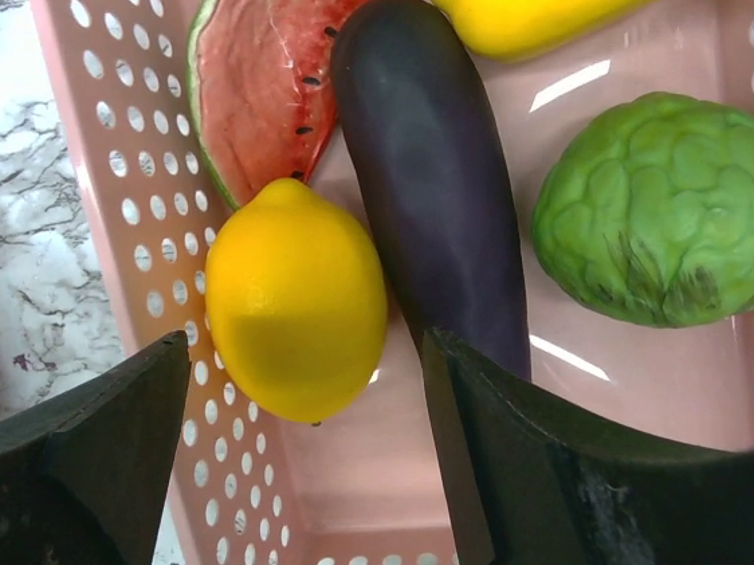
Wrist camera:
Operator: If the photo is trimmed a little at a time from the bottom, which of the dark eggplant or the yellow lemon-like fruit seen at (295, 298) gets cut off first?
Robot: the yellow lemon-like fruit
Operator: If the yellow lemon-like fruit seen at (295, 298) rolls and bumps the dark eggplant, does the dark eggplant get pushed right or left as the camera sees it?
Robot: right
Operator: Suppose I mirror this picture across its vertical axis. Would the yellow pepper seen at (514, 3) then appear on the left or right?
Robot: left
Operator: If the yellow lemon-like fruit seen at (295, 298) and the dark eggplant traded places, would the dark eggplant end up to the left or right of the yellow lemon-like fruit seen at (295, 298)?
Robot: left
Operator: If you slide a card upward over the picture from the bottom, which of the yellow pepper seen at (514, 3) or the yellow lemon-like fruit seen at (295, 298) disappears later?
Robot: the yellow pepper
